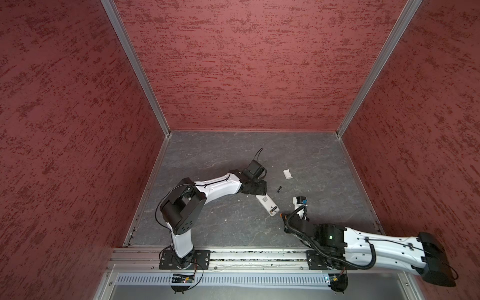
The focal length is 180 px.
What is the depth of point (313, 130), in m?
1.274
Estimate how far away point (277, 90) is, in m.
1.024
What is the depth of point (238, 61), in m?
0.896
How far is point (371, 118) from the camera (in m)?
0.982
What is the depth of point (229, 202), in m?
0.916
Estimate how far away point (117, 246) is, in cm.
80.0
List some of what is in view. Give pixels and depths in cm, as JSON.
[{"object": "white slotted cable duct", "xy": [320, 278], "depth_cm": 71.9}]
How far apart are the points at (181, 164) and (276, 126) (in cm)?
66.5
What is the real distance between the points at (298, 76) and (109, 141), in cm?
94.1
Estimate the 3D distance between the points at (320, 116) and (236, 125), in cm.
55.3
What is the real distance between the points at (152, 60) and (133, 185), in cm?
63.5
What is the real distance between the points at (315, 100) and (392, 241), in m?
0.798
